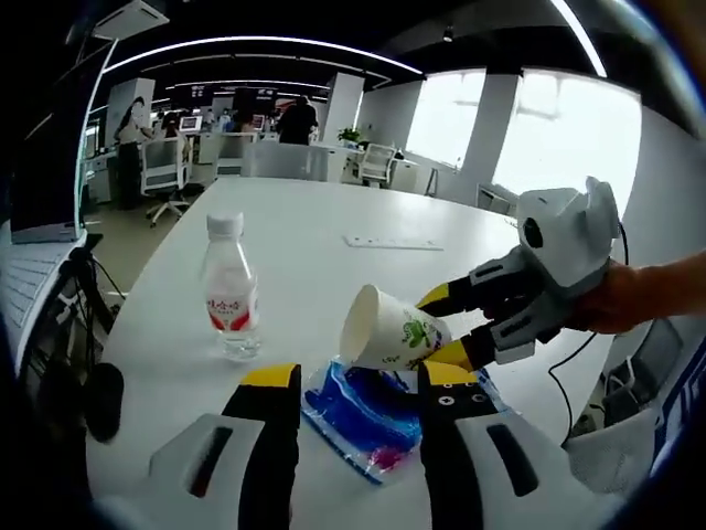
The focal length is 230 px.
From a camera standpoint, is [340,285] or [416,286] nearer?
[340,285]

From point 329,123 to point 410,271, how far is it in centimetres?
569.3

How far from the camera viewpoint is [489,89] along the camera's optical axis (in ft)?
7.433

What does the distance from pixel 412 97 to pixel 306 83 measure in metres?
2.769

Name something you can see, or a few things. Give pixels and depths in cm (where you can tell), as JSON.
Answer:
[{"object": "water bottle", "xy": [228, 287]}, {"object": "white table", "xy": [320, 254], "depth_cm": 48.0}, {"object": "blue packet", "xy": [359, 409], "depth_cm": 19.6}]

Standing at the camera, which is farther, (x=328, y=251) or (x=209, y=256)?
(x=328, y=251)

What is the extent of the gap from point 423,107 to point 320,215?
448.7cm

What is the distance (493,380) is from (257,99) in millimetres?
3586

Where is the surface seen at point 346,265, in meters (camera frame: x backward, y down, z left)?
(-0.466, 0.005, 0.027)

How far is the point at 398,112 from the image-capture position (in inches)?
175.91

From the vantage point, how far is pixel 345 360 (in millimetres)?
176

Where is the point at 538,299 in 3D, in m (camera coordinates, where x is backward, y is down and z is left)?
(-0.138, 0.028, -0.136)

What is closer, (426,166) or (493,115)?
(493,115)

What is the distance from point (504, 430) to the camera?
0.050 meters

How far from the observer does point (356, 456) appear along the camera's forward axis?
0.168m

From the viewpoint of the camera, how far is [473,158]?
2.774 metres

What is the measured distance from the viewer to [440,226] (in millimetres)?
826

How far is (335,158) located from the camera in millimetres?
3079
